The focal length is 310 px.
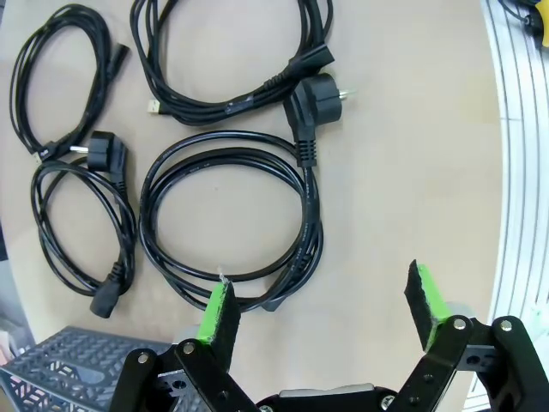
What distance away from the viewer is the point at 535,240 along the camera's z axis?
1.174 feet

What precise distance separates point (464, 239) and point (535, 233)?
260 millimetres

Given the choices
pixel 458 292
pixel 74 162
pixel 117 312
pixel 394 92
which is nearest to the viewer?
pixel 394 92

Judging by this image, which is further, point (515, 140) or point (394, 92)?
point (515, 140)

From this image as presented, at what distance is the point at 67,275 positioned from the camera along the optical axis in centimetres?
30.8

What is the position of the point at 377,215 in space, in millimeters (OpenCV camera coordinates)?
(83, 4, 247)

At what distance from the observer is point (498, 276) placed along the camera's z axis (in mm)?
377

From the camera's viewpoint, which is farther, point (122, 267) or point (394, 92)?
point (122, 267)

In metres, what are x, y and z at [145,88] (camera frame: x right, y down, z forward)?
(-0.119, -0.112, 0.254)

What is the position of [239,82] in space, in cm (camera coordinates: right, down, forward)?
(-3.0, -10.6, 24.2)

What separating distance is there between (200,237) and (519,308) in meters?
0.499

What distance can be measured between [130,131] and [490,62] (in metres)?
0.336

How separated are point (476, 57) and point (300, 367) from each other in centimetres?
33.6

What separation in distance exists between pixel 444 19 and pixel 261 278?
285mm

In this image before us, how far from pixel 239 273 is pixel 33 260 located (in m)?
0.285

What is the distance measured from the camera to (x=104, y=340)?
11.70 inches

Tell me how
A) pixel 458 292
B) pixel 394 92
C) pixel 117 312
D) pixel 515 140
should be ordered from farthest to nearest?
pixel 515 140 → pixel 117 312 → pixel 458 292 → pixel 394 92

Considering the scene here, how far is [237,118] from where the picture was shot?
24.8 cm

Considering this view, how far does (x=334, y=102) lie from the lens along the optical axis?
0.204m

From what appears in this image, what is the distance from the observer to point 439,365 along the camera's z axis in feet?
0.233

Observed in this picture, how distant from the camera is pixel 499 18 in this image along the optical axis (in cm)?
30.3

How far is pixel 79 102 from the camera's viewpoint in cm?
26.5
